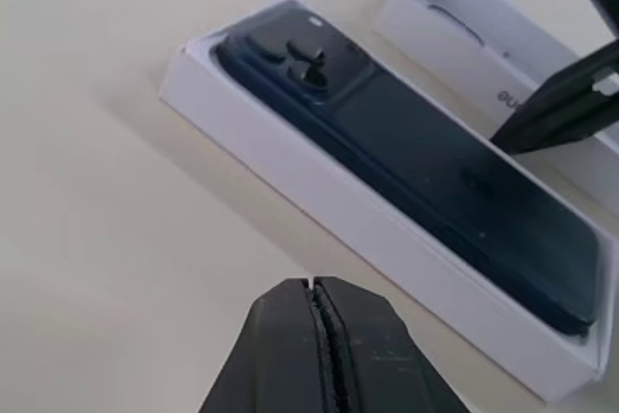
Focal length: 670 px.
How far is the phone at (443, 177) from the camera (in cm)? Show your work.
Actual span: about 16.0 cm
Edges: (244, 22), (598, 298)
Apparent span = sqrt((598 - 244)^2 + (298 - 22)^2) = 449 px
Distance from the camera = focal length * actual span / apparent span = 670 * 16.0 / 449 = 23.9 cm
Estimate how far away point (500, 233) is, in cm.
22.8
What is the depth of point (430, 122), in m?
0.26
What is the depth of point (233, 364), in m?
0.08
